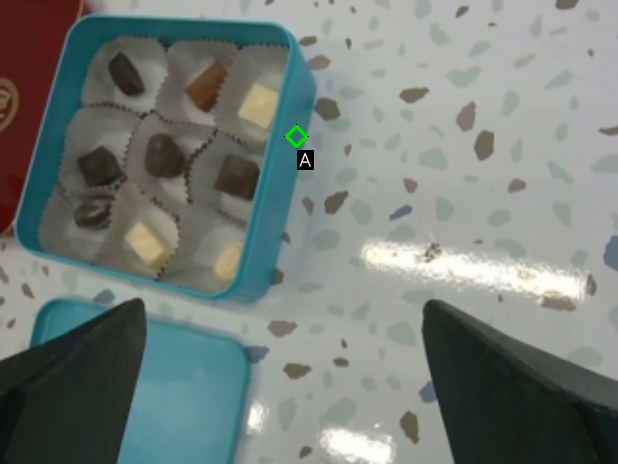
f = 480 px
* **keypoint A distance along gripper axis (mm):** 194
